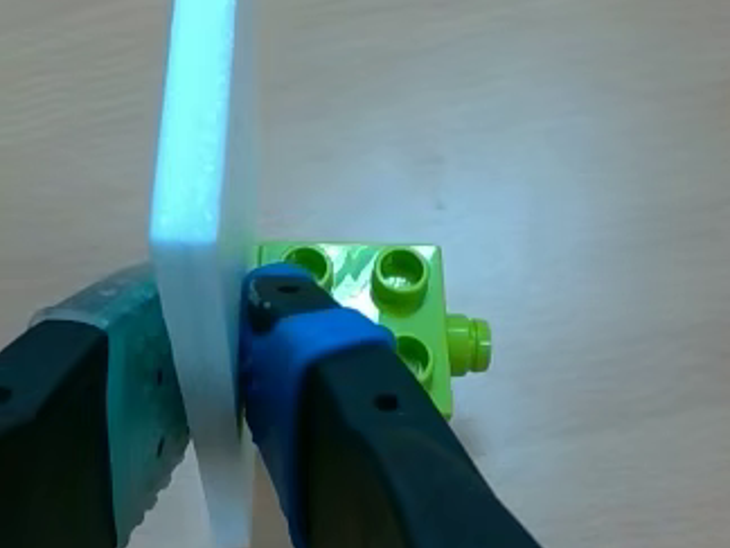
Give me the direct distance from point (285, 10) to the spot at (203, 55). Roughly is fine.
approximately 16 centimetres
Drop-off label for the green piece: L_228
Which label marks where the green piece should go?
The green piece should go to the place labelled L_228.
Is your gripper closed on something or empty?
Your gripper is closed on a thin, pale panel.
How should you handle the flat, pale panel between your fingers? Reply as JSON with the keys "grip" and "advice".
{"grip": "gentle but firm", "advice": "Keep steady pressure on both faces and avoid bending or twisting it."}
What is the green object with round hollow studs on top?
A toy building brick
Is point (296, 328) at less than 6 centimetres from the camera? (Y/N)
N
